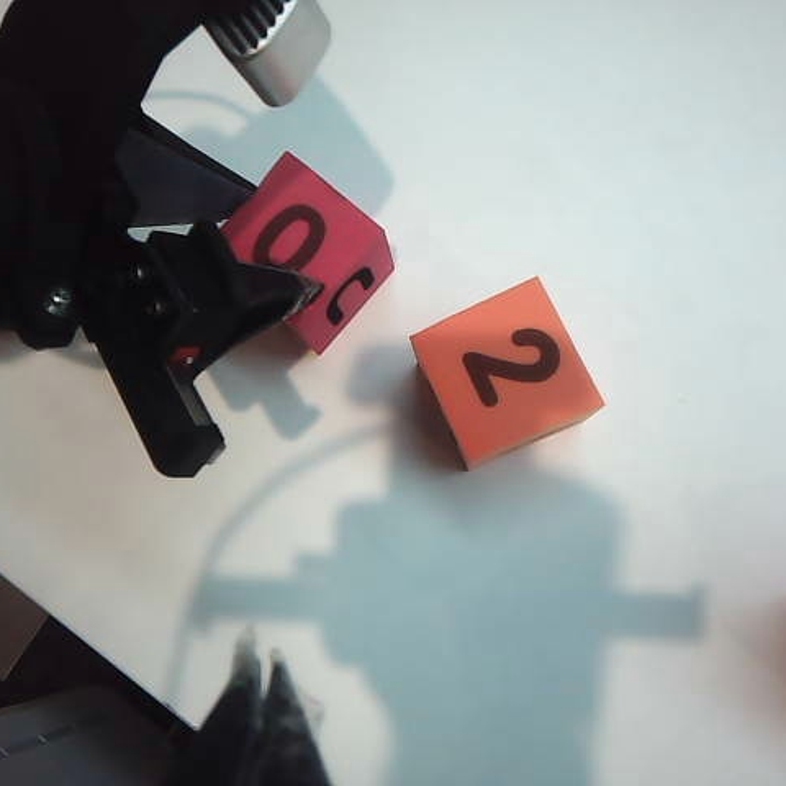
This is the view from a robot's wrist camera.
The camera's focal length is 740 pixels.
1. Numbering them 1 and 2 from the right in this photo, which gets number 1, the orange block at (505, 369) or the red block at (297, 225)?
the orange block
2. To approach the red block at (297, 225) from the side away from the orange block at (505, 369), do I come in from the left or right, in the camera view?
left
